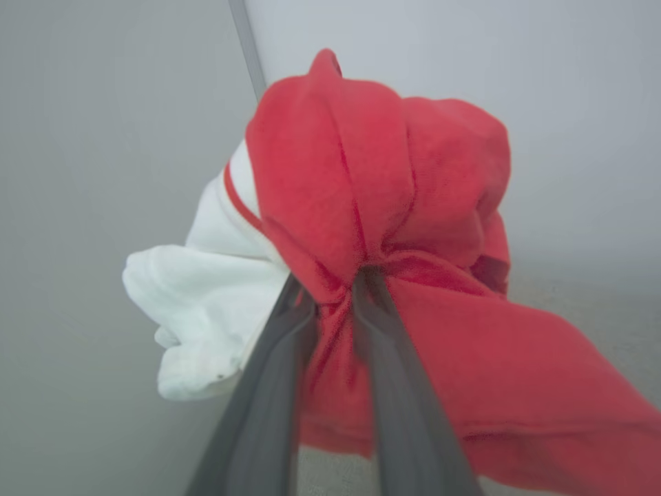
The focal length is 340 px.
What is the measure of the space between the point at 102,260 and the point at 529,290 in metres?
0.455

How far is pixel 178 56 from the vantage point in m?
0.387

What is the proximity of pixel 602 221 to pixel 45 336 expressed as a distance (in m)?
0.663

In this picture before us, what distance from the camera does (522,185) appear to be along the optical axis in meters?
0.468

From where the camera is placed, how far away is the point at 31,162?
0.302 m

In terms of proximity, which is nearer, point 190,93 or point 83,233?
point 83,233

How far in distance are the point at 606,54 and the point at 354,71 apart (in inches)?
12.07

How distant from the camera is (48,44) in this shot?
0.308 meters

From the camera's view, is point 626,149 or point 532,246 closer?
point 626,149

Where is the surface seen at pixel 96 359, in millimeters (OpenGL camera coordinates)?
(-237, -114, -353)

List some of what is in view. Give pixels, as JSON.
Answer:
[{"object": "garment", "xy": [394, 226]}]

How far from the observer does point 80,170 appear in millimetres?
325

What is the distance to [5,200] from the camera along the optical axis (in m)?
0.292

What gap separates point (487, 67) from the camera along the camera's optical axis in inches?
15.68

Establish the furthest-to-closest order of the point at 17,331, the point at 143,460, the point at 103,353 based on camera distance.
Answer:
the point at 143,460
the point at 103,353
the point at 17,331

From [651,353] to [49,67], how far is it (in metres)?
0.619

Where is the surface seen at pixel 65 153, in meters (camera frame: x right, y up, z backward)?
(-0.246, 0.088, -0.318)

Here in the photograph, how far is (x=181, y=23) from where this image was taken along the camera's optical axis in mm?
385
